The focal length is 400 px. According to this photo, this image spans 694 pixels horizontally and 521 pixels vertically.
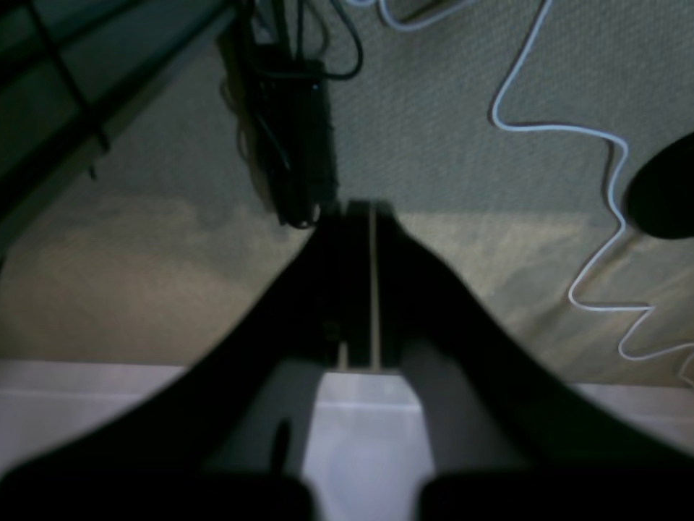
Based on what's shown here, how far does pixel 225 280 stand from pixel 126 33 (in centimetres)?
64.2

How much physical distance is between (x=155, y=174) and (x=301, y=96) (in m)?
0.30

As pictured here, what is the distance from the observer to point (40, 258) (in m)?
0.80

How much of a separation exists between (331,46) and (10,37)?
427 mm

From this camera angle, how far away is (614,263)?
0.74m

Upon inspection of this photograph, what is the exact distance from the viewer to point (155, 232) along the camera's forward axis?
743 mm

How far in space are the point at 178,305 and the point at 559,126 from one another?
31.29 inches

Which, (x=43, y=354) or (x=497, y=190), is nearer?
(x=497, y=190)

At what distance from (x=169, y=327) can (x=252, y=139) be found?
517 millimetres

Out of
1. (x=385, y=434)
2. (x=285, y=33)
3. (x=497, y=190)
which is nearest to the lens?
(x=285, y=33)

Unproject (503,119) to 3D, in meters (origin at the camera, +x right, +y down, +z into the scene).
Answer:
(0.232, -0.208, 0.571)

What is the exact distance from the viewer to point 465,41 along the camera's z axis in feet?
1.67

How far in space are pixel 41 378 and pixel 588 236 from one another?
124.8 cm

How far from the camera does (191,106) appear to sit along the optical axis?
588 mm

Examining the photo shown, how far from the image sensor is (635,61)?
1.677 ft

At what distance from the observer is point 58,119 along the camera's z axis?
0.555ft

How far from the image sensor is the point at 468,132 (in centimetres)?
58.7

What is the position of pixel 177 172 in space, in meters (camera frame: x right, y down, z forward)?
(-0.273, -0.143, 0.660)

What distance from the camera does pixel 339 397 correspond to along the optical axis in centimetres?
93.4

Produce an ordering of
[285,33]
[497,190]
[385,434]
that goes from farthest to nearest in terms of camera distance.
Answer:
1. [385,434]
2. [497,190]
3. [285,33]

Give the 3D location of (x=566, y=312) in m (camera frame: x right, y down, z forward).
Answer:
(0.477, 0.114, 0.831)

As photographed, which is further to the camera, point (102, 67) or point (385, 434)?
point (385, 434)
